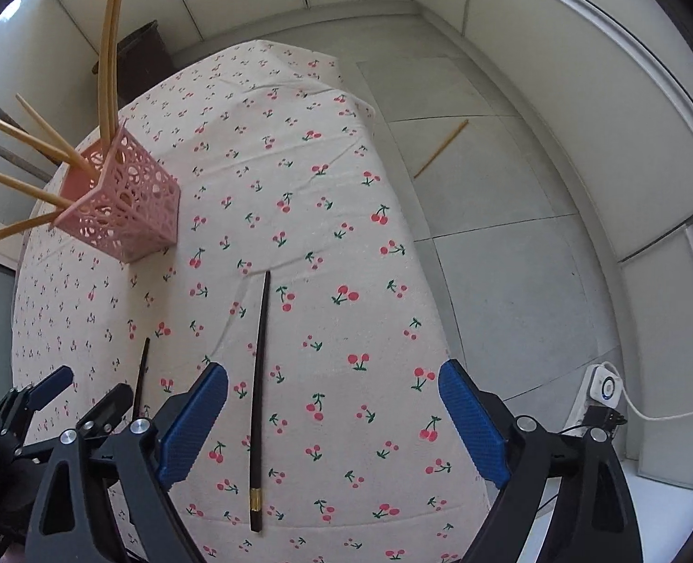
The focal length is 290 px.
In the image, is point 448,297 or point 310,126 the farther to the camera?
point 448,297

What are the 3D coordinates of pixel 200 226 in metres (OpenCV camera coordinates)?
(-0.127, -0.049, 0.226)

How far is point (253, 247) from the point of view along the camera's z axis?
214mm

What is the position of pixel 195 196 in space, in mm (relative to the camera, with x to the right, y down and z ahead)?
(-141, -81, 237)

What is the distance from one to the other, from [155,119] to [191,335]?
1.016ft

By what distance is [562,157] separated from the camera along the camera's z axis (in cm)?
45.3

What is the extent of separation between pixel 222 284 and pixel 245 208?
67 mm

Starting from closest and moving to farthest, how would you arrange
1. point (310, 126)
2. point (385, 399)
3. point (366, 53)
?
point (385, 399) < point (310, 126) < point (366, 53)

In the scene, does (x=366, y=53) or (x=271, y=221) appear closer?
(x=271, y=221)

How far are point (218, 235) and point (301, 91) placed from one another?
0.188m

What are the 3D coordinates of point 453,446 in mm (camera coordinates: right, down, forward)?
(72, 109, 159)

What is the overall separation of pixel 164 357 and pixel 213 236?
11.0cm

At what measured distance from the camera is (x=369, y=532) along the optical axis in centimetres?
14.5

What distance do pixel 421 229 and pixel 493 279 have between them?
0.155 metres

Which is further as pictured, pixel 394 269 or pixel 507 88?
pixel 507 88

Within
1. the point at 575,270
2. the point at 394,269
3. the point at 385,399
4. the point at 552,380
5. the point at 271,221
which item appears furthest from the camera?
the point at 575,270

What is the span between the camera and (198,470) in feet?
0.545

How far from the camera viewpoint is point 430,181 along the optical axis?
20.46 inches

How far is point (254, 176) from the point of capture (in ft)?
0.770

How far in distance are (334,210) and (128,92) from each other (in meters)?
0.960

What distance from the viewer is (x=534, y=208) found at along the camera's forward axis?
0.487 meters

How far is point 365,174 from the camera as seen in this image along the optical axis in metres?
0.225

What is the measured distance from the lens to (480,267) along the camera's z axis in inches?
18.24
